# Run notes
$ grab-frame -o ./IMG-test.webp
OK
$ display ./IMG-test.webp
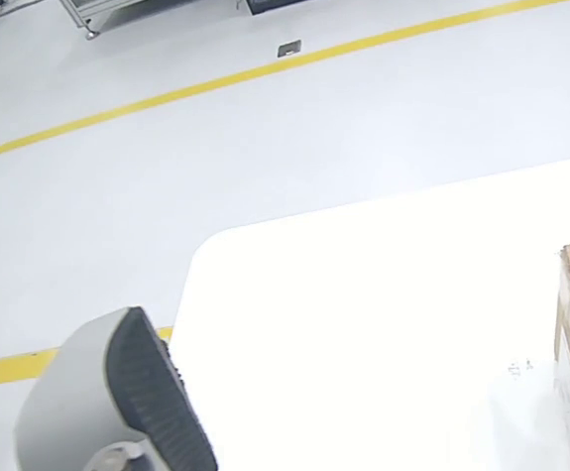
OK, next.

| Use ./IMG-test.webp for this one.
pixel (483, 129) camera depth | 1.6 m |
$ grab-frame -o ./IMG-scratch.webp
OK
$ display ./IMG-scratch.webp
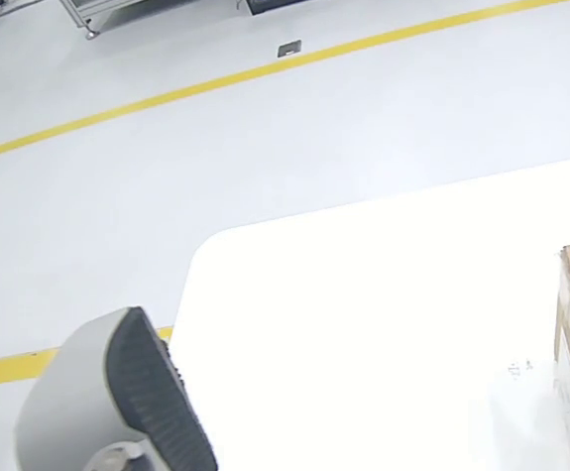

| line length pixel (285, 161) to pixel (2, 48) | 3.2 m |
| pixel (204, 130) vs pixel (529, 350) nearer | Pixel (529, 350) |
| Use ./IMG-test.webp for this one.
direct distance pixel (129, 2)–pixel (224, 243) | 3.2 m |
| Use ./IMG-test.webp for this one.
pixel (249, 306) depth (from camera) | 0.6 m |
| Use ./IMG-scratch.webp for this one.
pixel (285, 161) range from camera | 1.9 m |
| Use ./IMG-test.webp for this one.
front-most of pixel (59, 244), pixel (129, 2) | Pixel (59, 244) |
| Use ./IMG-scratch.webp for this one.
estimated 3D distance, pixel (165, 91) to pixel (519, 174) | 2.3 m |
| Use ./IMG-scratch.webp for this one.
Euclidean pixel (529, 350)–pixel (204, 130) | 2.0 m |
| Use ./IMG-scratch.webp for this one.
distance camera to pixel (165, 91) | 2.6 m |
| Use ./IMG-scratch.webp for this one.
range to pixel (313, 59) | 2.3 m |
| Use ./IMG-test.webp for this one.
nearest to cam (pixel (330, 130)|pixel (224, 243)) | Pixel (224, 243) |
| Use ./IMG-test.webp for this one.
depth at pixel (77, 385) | 0.1 m |
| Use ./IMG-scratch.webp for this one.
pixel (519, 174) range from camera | 0.6 m |
